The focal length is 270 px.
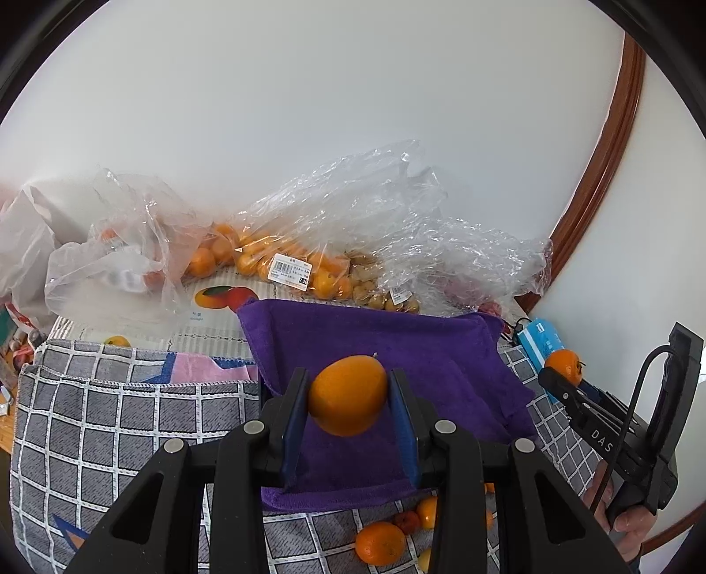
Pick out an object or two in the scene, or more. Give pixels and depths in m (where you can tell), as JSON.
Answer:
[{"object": "grey checked cloth", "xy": [102, 420]}, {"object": "purple towel", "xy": [397, 340], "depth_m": 0.347}, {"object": "smooth orange fruit", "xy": [349, 395], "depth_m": 0.101}]

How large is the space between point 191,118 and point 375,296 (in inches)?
14.39

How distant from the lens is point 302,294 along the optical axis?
351 mm

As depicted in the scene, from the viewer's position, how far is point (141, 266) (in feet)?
0.61

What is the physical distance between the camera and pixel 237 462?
0.06m

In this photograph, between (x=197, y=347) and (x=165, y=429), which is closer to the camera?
(x=165, y=429)

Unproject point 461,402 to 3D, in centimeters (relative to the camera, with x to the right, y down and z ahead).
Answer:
(14.2, 12.0, 30.4)

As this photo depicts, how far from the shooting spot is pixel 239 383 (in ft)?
0.78

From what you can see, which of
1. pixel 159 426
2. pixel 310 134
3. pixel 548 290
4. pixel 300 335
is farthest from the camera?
pixel 548 290

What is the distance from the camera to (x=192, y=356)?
0.784 feet

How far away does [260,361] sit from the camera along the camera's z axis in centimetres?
22.7

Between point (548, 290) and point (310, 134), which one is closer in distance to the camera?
point (310, 134)

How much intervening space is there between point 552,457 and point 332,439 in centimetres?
32.1

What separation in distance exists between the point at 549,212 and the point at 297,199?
587 millimetres

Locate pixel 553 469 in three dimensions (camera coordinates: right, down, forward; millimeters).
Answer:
(59, 46, 50)

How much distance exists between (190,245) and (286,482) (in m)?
0.27

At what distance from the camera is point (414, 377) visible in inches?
12.34

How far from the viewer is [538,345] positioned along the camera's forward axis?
39.4 centimetres
